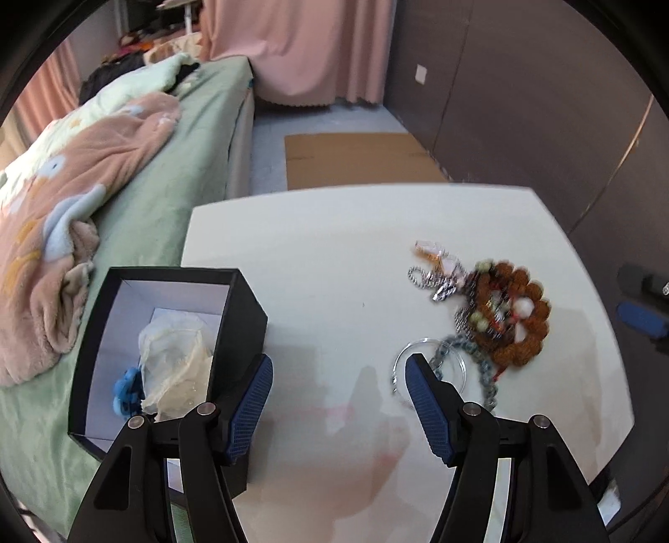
How far off is pixel (385,82) from whoever took this picture?
1203 millimetres
Compare pixel (472,204) with pixel (412,129): which one is closer to the camera?
Pixel (472,204)
How far back from the lens is pixel (256,327)?
146 millimetres
What distance separates pixel (500,293) from the camera?
186 millimetres
